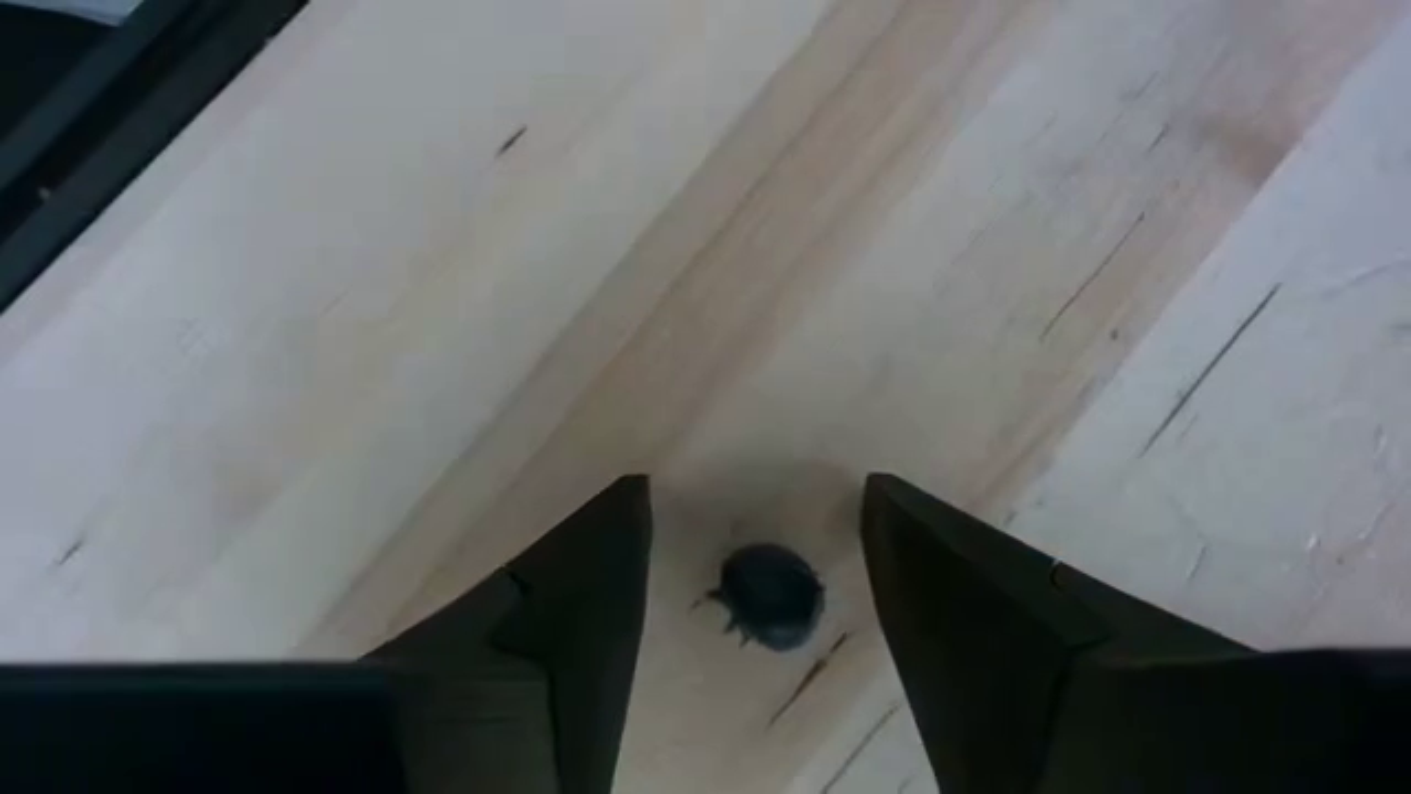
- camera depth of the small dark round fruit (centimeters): 10
